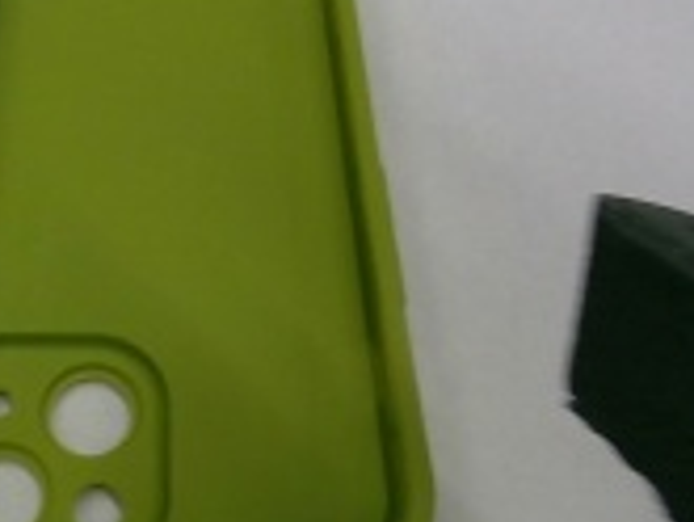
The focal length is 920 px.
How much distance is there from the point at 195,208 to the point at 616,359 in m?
0.082

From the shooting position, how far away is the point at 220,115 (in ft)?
0.561

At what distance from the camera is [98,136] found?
164mm

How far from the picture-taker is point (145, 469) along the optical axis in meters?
0.135

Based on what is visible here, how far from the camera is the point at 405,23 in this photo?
0.629 ft

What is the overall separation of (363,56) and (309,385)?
0.072 m

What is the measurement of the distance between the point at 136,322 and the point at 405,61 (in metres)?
0.078

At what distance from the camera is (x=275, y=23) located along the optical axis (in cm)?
18.5

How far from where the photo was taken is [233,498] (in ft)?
0.445

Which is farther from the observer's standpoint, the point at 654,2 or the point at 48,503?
the point at 654,2

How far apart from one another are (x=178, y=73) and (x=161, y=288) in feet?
0.156

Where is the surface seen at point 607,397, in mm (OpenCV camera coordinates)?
(25, 13, 101)

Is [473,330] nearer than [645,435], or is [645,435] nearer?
[645,435]

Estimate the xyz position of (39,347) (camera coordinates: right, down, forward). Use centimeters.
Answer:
(-4.9, 1.4, 14.1)

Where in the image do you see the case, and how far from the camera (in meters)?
[166, 170], 0.163 meters

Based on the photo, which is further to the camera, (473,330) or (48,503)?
(473,330)

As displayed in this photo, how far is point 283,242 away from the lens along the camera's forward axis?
0.160 m

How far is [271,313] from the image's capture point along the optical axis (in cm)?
15.2
